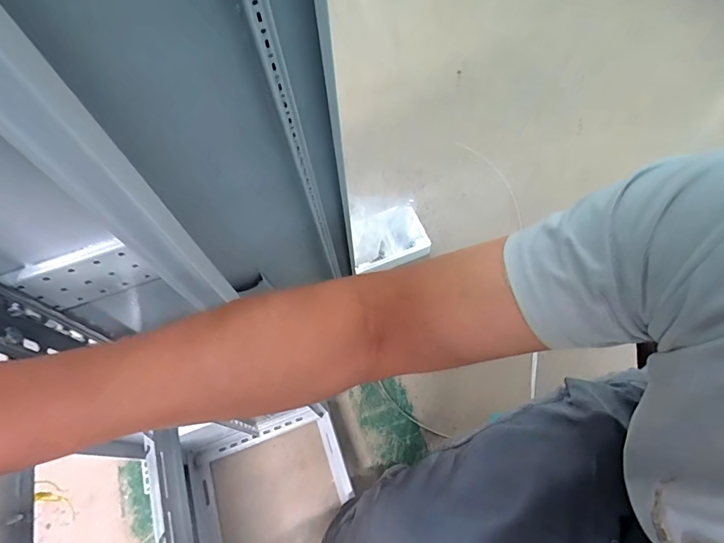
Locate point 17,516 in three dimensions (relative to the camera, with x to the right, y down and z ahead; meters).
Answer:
(-0.246, 0.175, 0.293)

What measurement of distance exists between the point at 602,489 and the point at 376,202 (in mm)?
897

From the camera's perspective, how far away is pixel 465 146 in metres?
1.44

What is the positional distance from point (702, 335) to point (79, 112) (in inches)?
14.05

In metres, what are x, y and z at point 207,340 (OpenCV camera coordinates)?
(-0.099, 0.044, 0.264)

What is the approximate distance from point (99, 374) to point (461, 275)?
235 mm

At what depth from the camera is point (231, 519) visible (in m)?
1.00

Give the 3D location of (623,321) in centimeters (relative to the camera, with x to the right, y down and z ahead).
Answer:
(15.2, 2.9, 23.8)

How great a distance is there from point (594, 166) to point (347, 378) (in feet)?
4.20

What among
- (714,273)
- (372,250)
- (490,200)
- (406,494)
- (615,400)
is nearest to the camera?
(714,273)

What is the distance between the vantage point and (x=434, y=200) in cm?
130.3

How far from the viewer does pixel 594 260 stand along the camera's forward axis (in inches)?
9.24

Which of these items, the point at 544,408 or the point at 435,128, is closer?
the point at 544,408

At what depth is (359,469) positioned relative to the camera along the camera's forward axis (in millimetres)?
1016

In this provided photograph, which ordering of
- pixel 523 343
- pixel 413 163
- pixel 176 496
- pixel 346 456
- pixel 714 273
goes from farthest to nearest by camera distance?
pixel 413 163 > pixel 346 456 > pixel 176 496 > pixel 523 343 > pixel 714 273

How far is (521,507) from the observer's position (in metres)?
0.38

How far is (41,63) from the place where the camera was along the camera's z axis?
0.21m

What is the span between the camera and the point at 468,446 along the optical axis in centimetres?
43.6

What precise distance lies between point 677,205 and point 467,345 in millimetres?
143

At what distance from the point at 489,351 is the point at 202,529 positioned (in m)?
1.00

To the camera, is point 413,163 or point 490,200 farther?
point 413,163

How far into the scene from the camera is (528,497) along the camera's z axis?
1.266 ft

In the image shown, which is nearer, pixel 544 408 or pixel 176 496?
pixel 544 408
